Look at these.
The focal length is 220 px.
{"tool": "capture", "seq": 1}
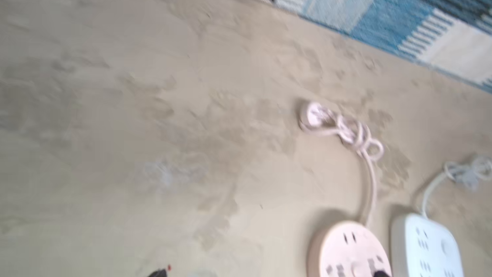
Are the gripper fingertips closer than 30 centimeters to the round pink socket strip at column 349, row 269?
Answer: yes
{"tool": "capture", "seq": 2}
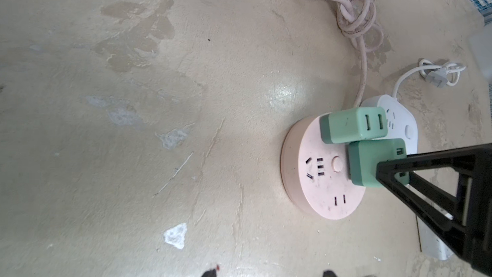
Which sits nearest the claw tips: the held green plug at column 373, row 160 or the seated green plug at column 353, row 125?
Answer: seated green plug
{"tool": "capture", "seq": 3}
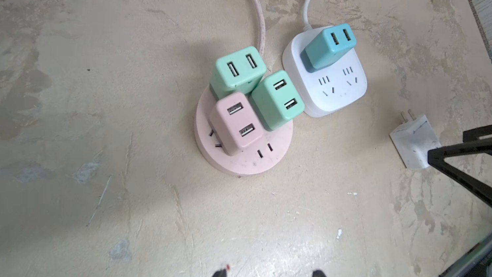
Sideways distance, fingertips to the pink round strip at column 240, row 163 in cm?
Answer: left: 2.6
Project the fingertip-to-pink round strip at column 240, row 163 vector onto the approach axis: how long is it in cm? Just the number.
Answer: 11.5
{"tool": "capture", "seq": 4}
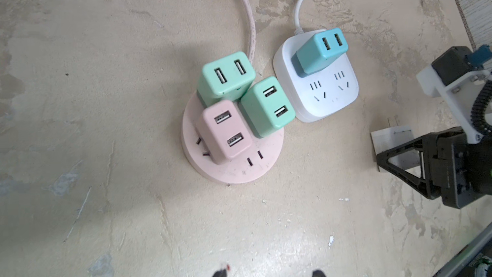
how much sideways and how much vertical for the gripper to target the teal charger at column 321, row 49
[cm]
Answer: right: 5.4, up: 5.8
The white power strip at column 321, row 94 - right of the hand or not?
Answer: yes
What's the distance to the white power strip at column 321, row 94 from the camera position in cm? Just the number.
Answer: 26.4
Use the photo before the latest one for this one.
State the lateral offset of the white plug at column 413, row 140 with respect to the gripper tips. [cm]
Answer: right: 20.1
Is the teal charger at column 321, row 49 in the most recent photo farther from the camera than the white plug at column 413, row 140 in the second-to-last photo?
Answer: no
